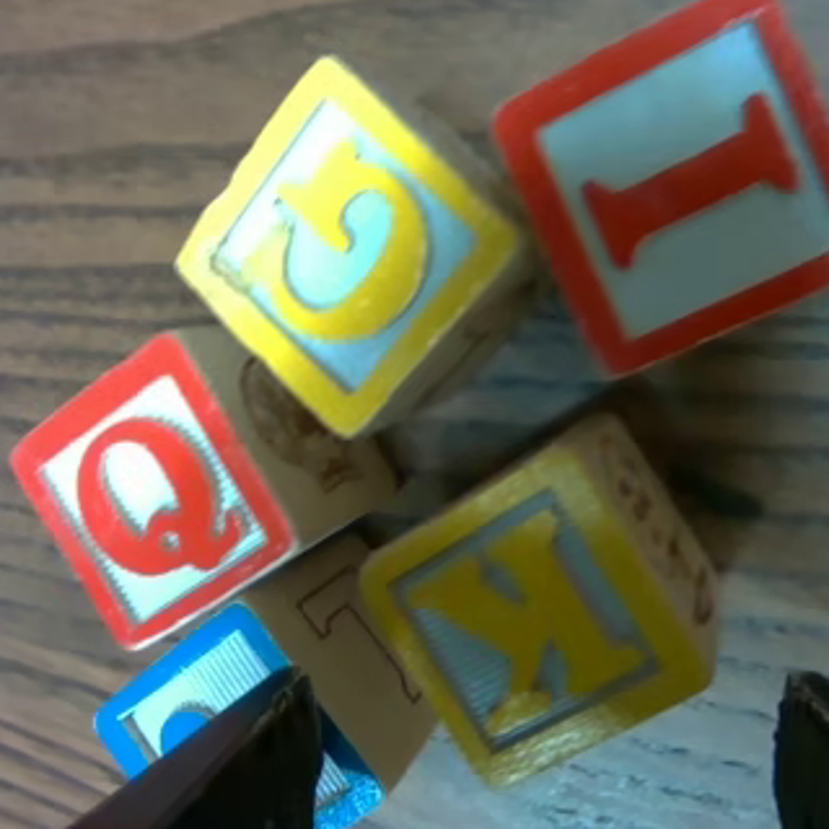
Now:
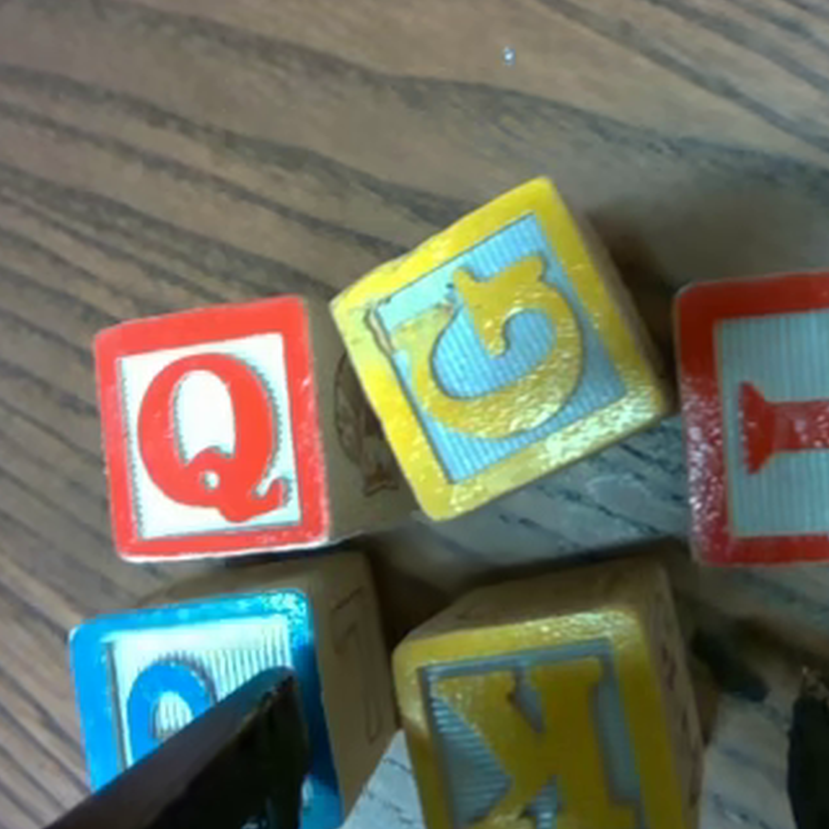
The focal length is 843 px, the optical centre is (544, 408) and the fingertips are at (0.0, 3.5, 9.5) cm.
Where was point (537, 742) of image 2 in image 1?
[522, 613]
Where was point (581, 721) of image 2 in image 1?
[555, 577]
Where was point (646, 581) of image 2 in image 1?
[589, 427]
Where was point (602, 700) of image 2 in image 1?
[567, 550]
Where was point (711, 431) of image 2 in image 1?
[569, 243]
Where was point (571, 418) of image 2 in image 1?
[438, 284]
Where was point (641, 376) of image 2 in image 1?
[489, 217]
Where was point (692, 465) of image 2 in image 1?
[564, 283]
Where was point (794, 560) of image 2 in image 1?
[699, 340]
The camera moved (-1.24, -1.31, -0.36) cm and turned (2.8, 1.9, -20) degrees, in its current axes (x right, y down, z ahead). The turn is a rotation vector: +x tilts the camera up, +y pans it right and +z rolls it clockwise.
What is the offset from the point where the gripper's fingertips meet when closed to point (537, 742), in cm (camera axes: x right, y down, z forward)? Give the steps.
In image 1: (522, 613)
Lens distortion: small
Without the rotation = (522, 613) rotated by (-2.8, -1.9, 20) degrees = (417, 632)
Disparity in x = 417 − 537 = -120 px
Pixels from centre = 417 − 544 = -127 px
Depth = (focal length × move right − pixels from centre × move ahead) / disparity = (843 × (-1.24) − (-127) × (-0.36)) / (-120) = (-1045.32 − 45.72) / (-120) = -1091.04 / (-120) = 9.1 cm
Right of the camera = (x − centre x) × depth / focal length = (537 − 544) × 9.1 / 843 = -0.1 cm
Down from the camera = (y − centre y) × depth / focal length = (742 − 408) × 9.1 / 843 = 3.6 cm
From the fingertips = (right, down, depth) − fingertips = (-0.1, 3.6, 9.1) − (0.0, 3.5, 9.5) = (-0.1, 0.1, -0.4) cm
If I closed now, would that point be between the fingertips? yes
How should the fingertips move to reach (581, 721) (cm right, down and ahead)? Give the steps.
In image 1: (555, 577)
Lens distortion: small
Without the rotation = (555, 577) rotated by (-2.8, -1.9, 20) degrees = (461, 608)
Disparity in x = 461 − 581 = -120 px
Pixels from centre = 461 − 544 = -83 px
Depth = (focal length × move right − pixels from centre × move ahead) / disparity = (843 × (-1.24) − (-83) × (-0.36)) / (-120) = (-1045.32 − 29.88) / (-120) = -1075.2 / (-120) = 9.0 cm
Right of the camera = (x − centre x) × depth / focal length = (581 − 544) × 9.0 / 843 = 0.4 cm
Down from the camera = (y − centre y) × depth / focal length = (721 − 408) × 9.0 / 843 = 3.3 cm
From the fingertips = (right, down, depth) − fingertips = (0.4, 3.3, 9.0) − (0.0, 3.5, 9.5) = (0.4, -0.2, -0.5) cm
If I closed now, would that point be between the fingertips? yes
